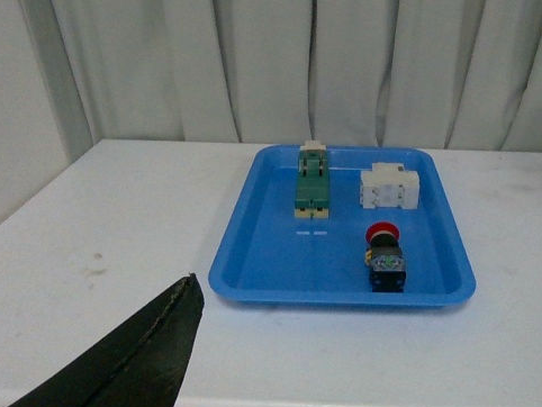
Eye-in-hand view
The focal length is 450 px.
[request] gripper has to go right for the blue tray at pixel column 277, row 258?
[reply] no
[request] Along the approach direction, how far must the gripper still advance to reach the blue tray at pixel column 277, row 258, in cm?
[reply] 32.6 cm or so.
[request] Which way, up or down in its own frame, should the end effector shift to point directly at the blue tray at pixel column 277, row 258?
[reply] It's down in the gripper's frame.
